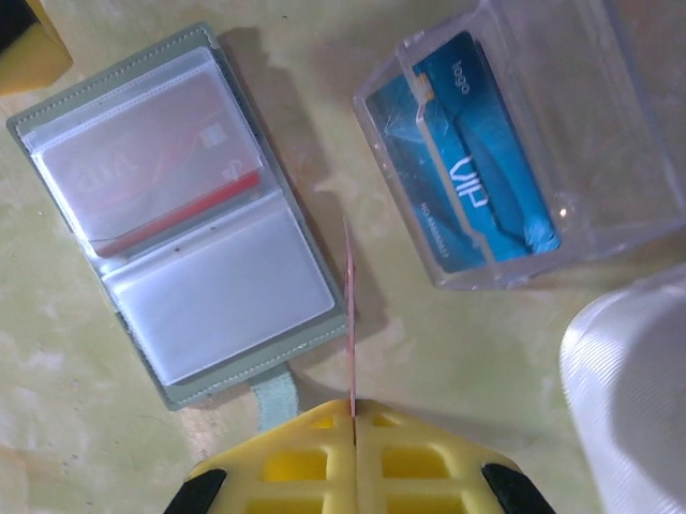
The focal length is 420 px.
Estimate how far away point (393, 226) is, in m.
0.21
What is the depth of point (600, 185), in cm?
20.7
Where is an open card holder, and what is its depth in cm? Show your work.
Position in the image: (214, 289)
Edge pixels: (106, 69), (261, 373)
Span in the image = √((261 − 106)² + (373 − 69)²) = 341 px
Physical span ≈ 15.9 cm
Distance from the camera = focal length × physical span ÷ span in the image = 420 × 15.9 ÷ 341 = 19.6 cm
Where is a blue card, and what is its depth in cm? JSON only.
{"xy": [472, 171], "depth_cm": 17.2}
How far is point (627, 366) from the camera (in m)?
0.17
